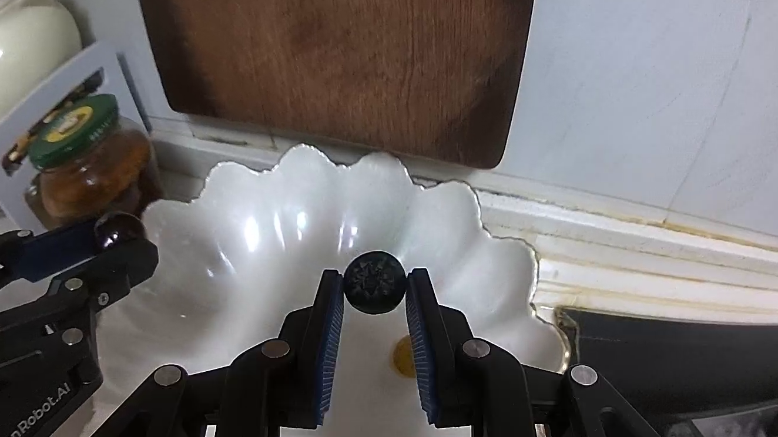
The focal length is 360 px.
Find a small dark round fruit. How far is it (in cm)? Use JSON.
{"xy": [375, 291], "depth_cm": 11.7}
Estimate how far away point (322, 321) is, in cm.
9.1
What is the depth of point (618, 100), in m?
0.185
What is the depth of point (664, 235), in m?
0.223
